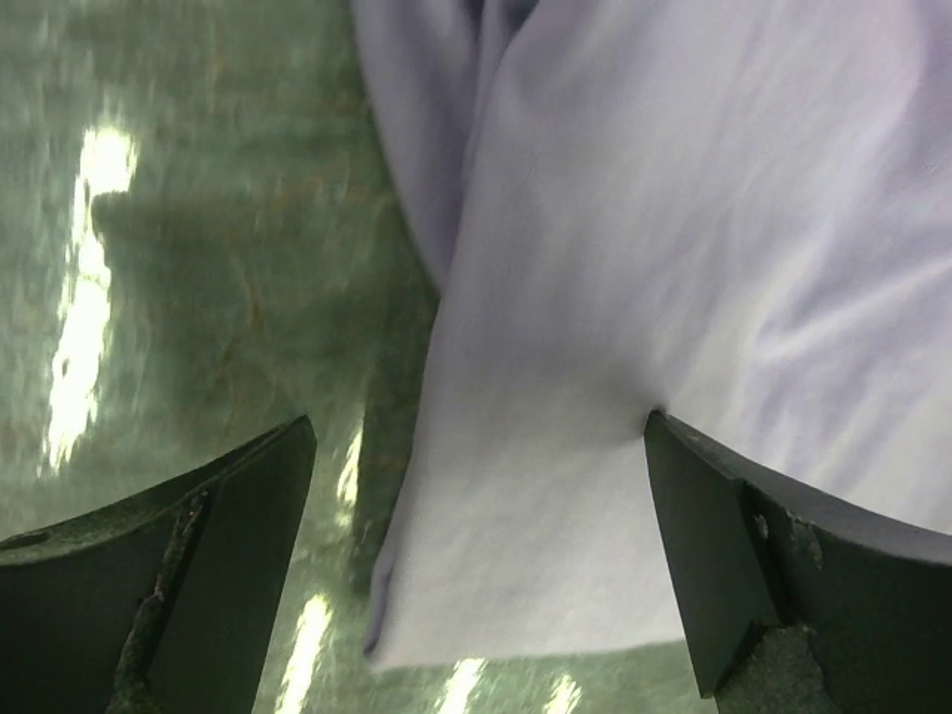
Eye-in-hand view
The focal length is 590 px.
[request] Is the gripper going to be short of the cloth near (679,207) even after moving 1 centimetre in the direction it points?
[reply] Yep.
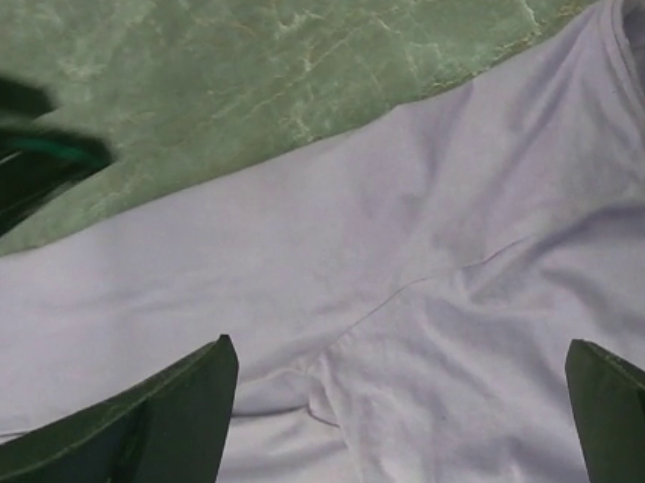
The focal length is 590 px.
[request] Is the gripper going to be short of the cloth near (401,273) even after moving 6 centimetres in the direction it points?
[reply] Yep.
